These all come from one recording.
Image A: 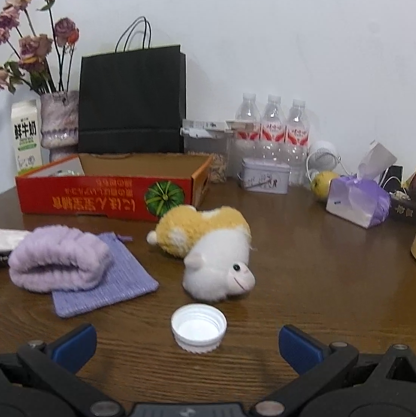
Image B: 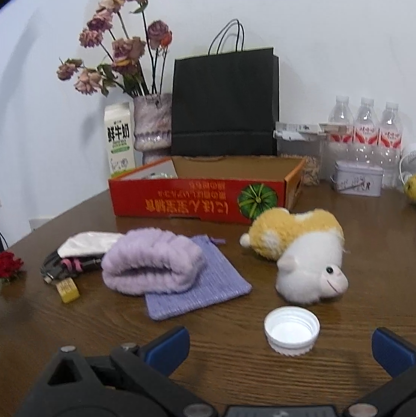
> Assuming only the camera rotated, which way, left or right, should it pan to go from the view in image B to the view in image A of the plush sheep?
Right
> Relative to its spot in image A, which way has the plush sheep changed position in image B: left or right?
Right
